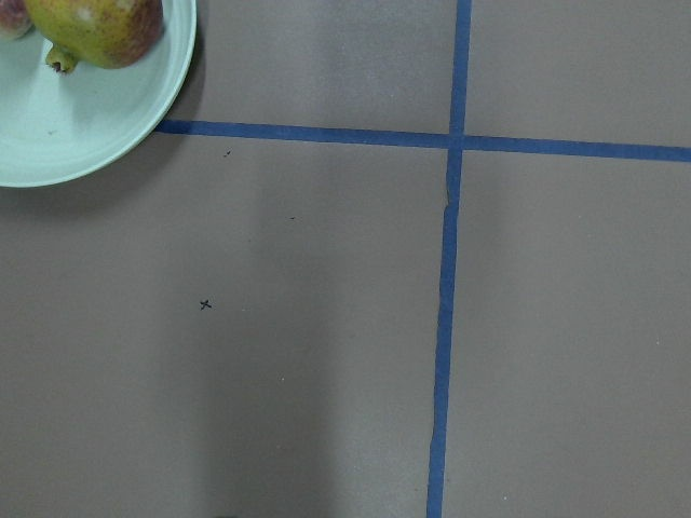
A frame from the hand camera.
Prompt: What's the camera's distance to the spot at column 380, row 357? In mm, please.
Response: Its depth is about 345 mm.

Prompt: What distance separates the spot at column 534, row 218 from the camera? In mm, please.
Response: 346 mm.

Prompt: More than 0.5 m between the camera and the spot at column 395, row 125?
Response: Nope

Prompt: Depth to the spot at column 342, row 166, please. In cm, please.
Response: Close to 35 cm.

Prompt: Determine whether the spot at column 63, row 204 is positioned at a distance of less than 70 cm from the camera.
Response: Yep

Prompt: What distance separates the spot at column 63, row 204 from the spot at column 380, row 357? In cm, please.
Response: Close to 25 cm.

